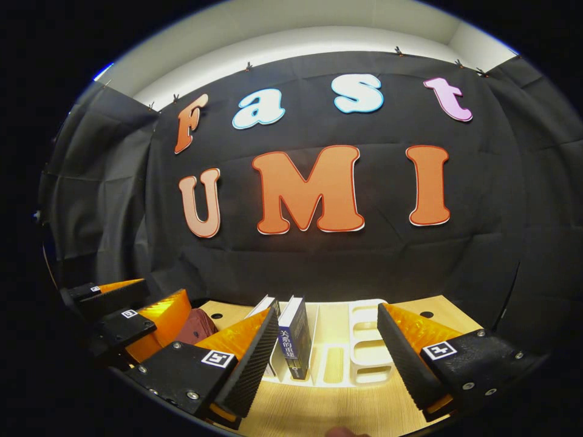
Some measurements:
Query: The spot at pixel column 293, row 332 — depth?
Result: About 307 mm from the camera.
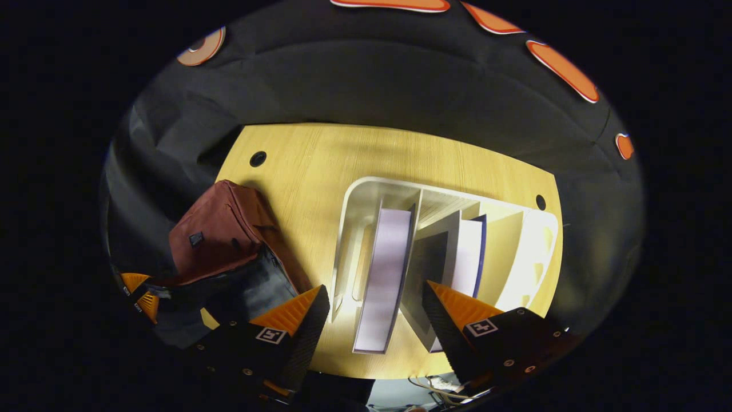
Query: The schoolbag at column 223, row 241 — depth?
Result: About 277 mm from the camera.
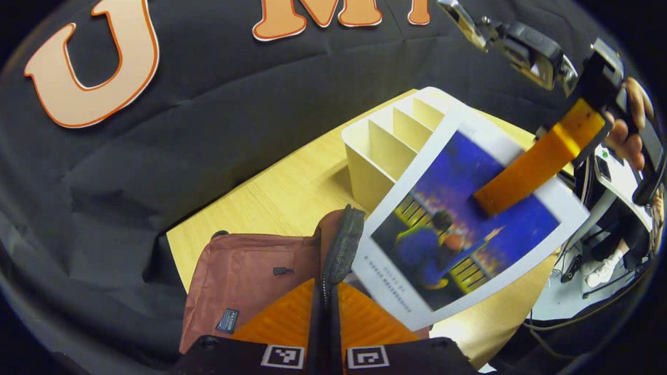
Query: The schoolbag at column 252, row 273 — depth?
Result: About 365 mm from the camera.
